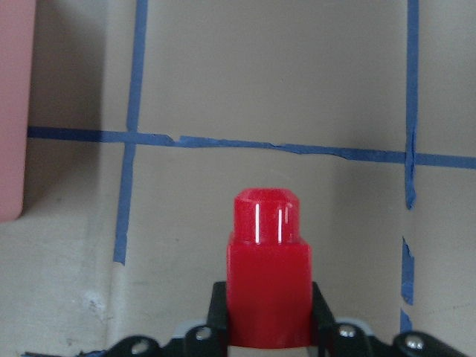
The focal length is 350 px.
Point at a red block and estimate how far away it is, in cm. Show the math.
Position in the image: (268, 279)
Opposite edges: (227, 268), (311, 268)
Size in the image = 311 − 227 = 84 px
Actual size ≈ 3.1 cm
Depth = focal length × actual size ÷ size in the image = 350 × 3.1 ÷ 84 = 12.9 cm
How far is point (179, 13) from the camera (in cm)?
30.0
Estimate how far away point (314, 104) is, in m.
0.29
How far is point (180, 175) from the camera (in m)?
0.29
